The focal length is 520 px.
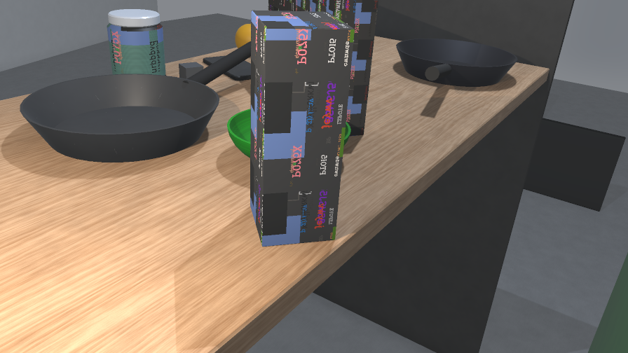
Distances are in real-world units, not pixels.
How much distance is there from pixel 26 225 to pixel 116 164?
14.1cm

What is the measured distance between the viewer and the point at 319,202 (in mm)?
462

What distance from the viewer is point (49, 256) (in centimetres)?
43.7

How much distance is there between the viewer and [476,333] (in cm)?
150.8

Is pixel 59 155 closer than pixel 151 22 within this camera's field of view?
Yes

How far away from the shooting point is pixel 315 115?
1.385ft

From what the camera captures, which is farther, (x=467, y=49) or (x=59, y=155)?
(x=467, y=49)

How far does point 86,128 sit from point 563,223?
225.5cm

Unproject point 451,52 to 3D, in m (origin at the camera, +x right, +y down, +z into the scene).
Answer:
(0.304, -0.276, 1.149)

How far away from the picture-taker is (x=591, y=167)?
246.0 centimetres

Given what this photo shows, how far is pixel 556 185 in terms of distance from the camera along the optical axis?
8.466 ft

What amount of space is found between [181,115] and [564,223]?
2.151 m

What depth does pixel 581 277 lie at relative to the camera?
6.634 feet

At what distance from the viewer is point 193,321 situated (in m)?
0.378

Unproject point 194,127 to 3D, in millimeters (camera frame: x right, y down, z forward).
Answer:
(-145, -59, 628)

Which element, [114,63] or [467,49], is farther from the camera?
[467,49]

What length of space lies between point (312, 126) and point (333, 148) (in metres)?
0.029

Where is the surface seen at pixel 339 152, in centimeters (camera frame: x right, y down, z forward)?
(2.2, -2.1, 44.3)

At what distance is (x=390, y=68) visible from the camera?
106.8 centimetres

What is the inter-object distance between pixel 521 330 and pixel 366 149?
4.393 feet

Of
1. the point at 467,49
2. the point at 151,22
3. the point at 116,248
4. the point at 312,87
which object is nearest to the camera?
the point at 312,87

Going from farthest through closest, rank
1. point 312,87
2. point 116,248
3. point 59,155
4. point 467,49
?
point 467,49, point 59,155, point 116,248, point 312,87

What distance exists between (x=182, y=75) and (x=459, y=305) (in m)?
1.053
